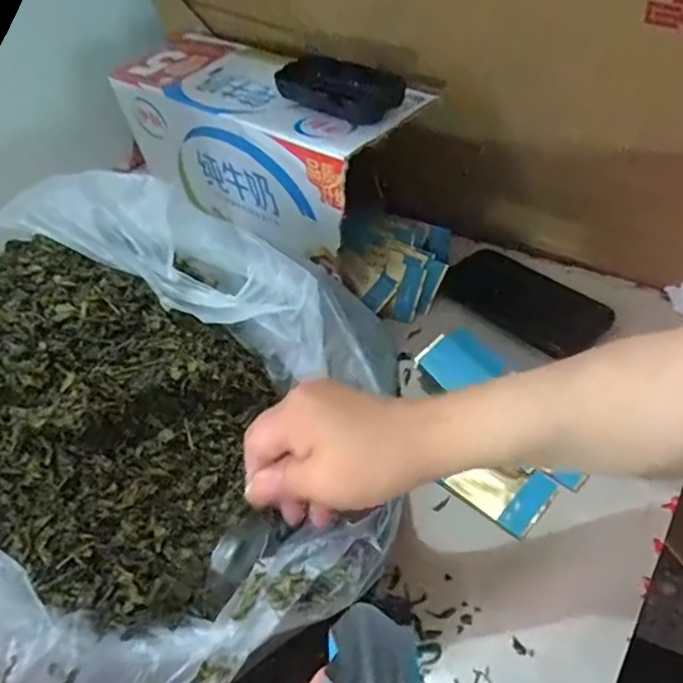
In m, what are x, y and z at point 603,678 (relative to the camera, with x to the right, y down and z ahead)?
(0.159, 0.205, 0.359)

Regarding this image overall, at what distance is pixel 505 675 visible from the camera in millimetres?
366

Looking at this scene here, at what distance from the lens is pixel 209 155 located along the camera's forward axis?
23.22 inches

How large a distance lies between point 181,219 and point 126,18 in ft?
1.923

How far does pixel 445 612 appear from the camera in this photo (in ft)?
1.301

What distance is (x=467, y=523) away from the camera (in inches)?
17.10

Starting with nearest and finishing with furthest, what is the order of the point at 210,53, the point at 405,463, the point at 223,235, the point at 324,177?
the point at 405,463
the point at 223,235
the point at 324,177
the point at 210,53

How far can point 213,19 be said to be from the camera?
635 millimetres

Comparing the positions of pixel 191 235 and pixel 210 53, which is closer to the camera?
pixel 191 235

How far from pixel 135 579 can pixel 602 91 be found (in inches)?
17.78

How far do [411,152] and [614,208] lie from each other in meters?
0.205

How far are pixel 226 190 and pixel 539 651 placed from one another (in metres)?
0.487

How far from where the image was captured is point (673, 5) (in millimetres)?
347

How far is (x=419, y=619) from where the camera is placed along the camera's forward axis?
396 mm

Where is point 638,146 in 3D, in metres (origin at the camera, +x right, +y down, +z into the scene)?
(0.230, -0.151, 0.457)

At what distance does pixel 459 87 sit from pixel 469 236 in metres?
0.174

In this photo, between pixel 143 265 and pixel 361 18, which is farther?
pixel 361 18

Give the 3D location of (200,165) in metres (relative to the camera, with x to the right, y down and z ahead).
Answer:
(-0.146, -0.183, 0.612)

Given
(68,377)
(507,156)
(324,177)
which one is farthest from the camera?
(507,156)

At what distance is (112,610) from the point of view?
316 millimetres

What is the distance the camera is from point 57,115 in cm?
93.1

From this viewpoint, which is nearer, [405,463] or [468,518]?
[405,463]

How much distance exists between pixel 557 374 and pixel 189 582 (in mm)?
241
